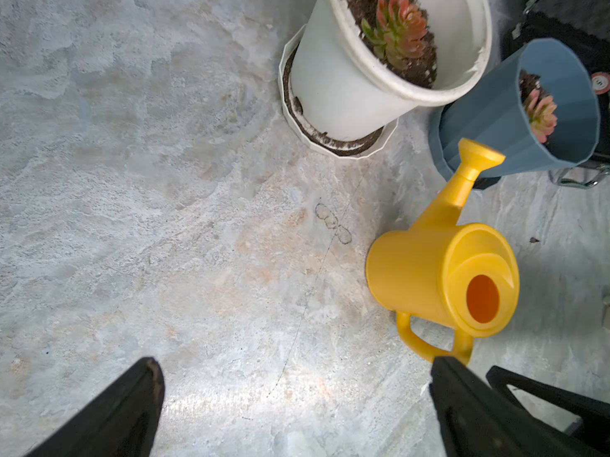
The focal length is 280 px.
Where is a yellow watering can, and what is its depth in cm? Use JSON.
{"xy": [442, 270], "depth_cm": 23.9}
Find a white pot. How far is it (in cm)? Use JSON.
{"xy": [350, 94], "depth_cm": 25.0}
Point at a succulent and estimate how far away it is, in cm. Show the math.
Position in the image: (395, 38)
Edges: (377, 6), (417, 57)
Span in pixels = sqrt((417 - 377)^2 + (57 - 6)^2) = 65 px
Actual span: about 5.8 cm
Depth = focal length * actual span / span in pixels = 280 * 5.8 / 65 = 25.0 cm
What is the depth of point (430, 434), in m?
0.350
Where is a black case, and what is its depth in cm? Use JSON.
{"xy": [606, 5], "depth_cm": 46.5}
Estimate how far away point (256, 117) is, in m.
0.321
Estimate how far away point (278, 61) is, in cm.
33.7
